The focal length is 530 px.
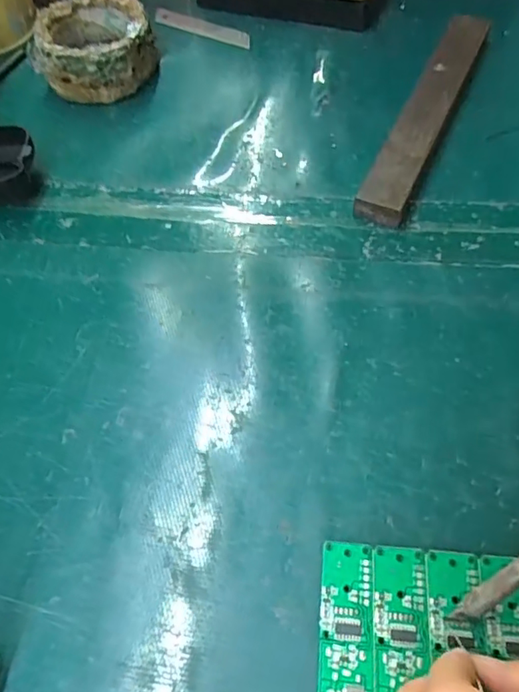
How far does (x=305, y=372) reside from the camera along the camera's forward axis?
282 millimetres

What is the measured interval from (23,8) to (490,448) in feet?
1.59

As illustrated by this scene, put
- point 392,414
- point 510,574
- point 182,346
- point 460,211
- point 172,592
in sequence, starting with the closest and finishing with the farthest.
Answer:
point 510,574 < point 172,592 < point 392,414 < point 182,346 < point 460,211

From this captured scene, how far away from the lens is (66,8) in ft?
1.30

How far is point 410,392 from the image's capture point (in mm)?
272

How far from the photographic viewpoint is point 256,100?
38.9cm

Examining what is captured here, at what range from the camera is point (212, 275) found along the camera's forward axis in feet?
1.04

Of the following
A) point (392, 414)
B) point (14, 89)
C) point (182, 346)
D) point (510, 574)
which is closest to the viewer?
point (510, 574)

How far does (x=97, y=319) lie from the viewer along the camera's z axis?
308 millimetres

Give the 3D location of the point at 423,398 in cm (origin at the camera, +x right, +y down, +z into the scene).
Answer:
(8.4, 2.7, 27.0)

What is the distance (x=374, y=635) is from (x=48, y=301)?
24.5 cm

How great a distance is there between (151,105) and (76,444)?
26.1cm

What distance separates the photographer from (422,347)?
284 mm

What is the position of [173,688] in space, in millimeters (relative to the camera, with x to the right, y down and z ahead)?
(-35, 139, 216)

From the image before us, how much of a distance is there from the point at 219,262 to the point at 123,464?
131 millimetres

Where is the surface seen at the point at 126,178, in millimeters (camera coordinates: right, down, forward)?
(-90, -114, 359)

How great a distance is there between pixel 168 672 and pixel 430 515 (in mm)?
131

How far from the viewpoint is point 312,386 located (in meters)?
0.28

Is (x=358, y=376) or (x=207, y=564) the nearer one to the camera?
(x=207, y=564)

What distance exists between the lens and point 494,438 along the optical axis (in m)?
0.26

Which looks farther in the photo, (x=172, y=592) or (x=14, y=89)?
(x=14, y=89)

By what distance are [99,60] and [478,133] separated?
26.9cm
